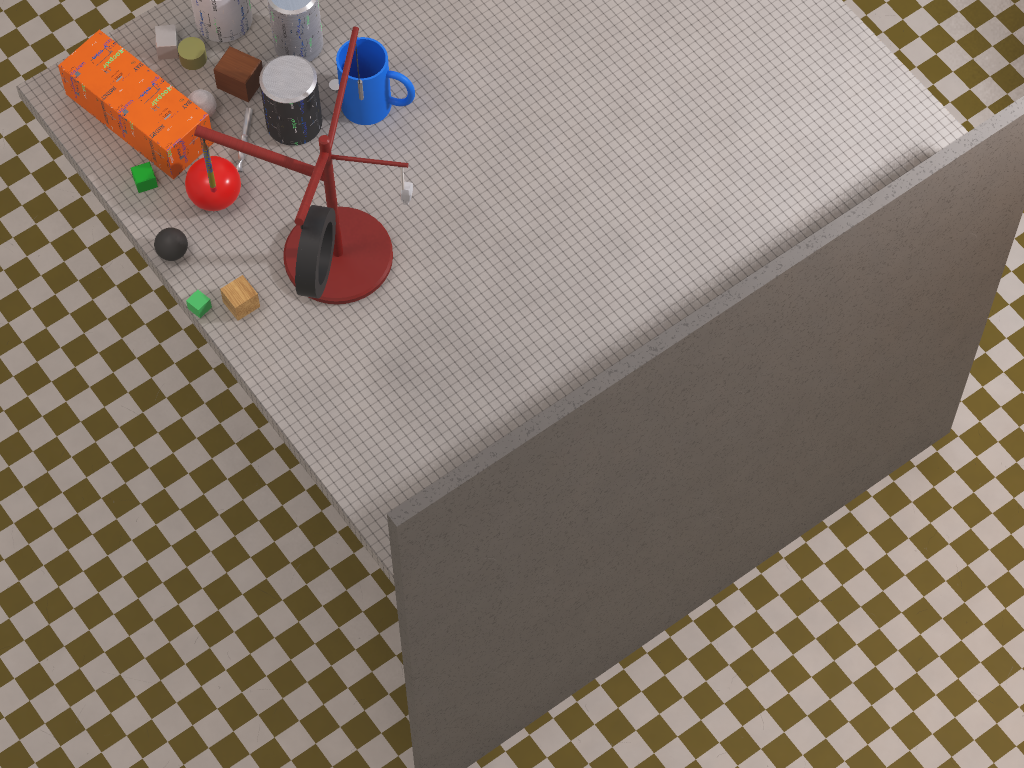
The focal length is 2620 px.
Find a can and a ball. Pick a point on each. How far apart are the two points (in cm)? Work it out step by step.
Can: at (291, 100), depth ≈ 333.9 cm
Ball: at (171, 244), depth ≈ 332.2 cm
Offset in the image plane ≈ 23.9 cm
Depth offset = 333.9 - 332.2 = 1.7 cm
Distance = sqrt(offset in the image plane^2 + depth offset^2) = sqrt(23.9^2 + 1.7^2) = 24.0 cm
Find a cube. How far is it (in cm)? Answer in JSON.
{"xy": [199, 303], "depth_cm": 330.3}
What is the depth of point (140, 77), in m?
3.40
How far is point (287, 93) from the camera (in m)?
3.34
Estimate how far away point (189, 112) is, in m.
3.38
